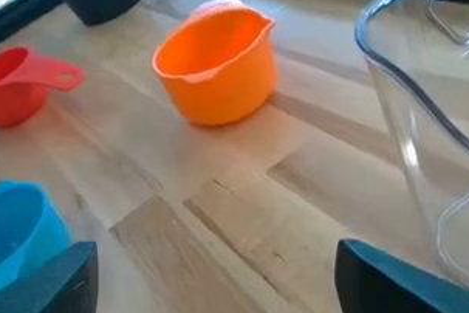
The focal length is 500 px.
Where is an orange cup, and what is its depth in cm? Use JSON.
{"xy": [239, 78], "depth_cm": 30.9}
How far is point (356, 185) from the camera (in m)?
0.258
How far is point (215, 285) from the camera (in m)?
0.246
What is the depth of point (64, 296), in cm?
8.0
